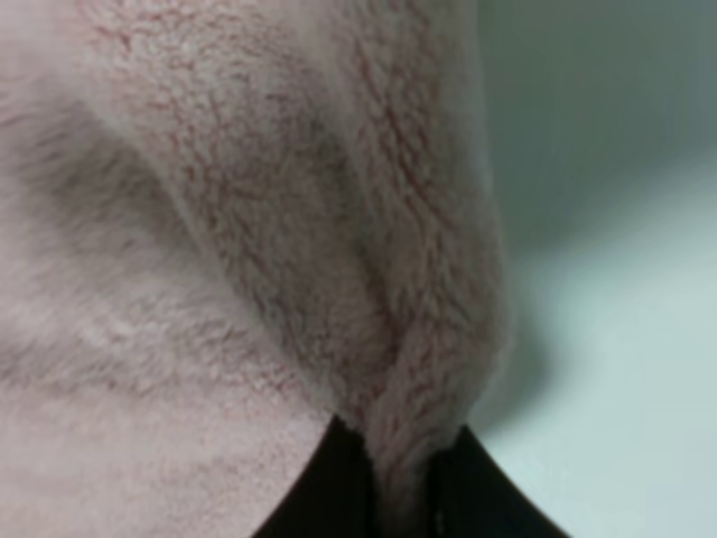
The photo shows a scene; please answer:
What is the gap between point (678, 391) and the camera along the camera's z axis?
0.417 ft

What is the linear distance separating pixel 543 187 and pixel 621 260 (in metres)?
0.019

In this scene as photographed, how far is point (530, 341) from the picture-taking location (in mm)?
125

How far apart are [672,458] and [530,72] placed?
80 mm

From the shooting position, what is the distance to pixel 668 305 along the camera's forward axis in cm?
12.1

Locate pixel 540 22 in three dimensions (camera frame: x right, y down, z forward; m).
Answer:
(0.028, -0.037, 0.105)

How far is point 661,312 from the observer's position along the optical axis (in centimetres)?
12.1

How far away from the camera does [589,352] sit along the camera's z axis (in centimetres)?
12.5

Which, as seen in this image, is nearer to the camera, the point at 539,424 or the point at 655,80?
the point at 655,80

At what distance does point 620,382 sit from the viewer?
0.417 feet

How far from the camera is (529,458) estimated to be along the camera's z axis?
13.4 cm

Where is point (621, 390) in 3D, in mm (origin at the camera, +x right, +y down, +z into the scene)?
(49, 23, 128)

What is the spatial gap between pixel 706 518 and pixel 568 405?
0.130ft

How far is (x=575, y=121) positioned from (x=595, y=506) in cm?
7.8

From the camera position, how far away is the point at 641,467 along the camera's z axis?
0.440 feet

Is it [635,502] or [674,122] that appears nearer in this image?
[674,122]
